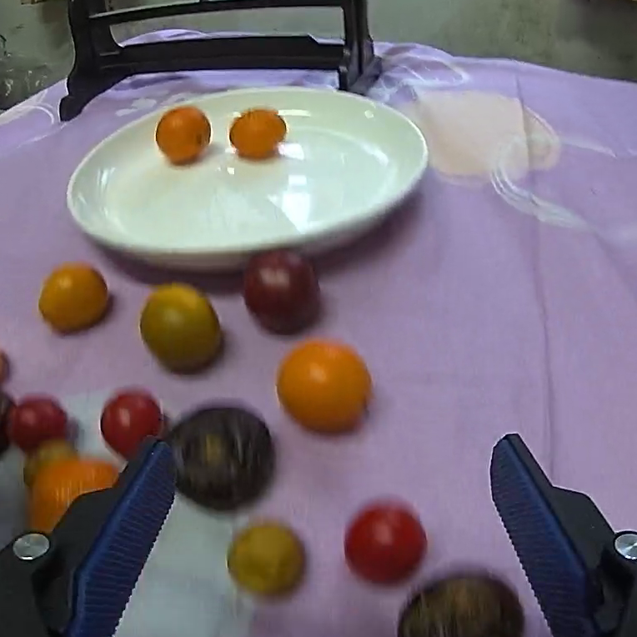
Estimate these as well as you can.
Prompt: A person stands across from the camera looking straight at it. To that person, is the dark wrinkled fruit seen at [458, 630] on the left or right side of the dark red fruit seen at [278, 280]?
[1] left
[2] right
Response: [1]

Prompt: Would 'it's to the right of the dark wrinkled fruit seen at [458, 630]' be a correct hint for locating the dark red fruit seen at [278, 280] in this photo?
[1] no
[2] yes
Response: [1]

